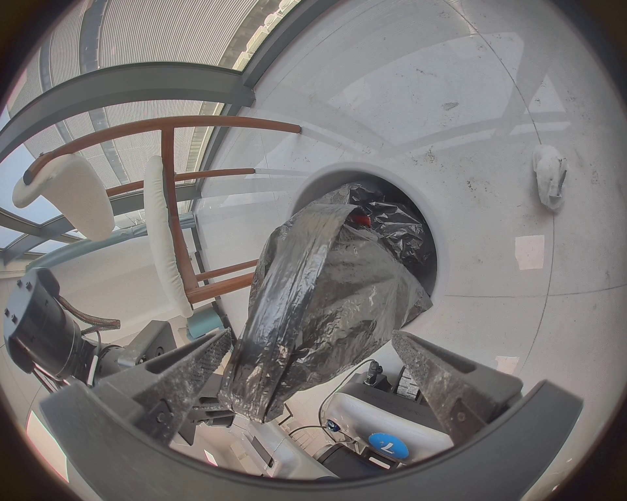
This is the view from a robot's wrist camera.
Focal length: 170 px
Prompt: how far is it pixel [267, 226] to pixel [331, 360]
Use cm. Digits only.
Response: 75.4

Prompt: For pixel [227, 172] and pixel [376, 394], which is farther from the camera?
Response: pixel [227, 172]

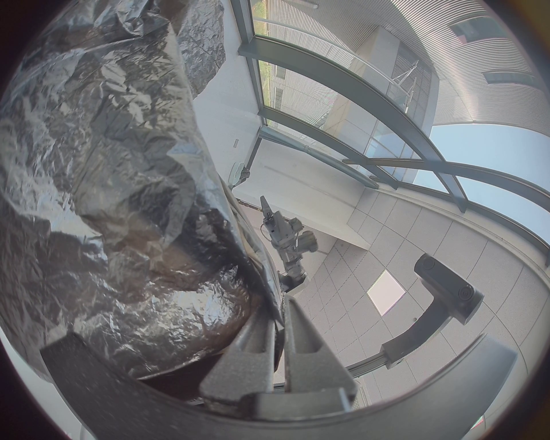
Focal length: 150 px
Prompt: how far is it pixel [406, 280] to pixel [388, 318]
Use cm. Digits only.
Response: 74.7

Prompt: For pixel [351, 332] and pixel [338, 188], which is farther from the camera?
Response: pixel [338, 188]

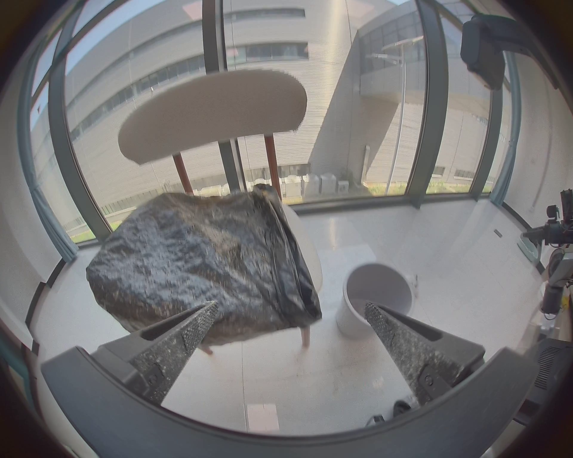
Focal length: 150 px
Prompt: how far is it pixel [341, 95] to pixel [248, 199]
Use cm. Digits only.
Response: 81.5

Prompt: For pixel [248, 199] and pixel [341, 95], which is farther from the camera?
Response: pixel [341, 95]

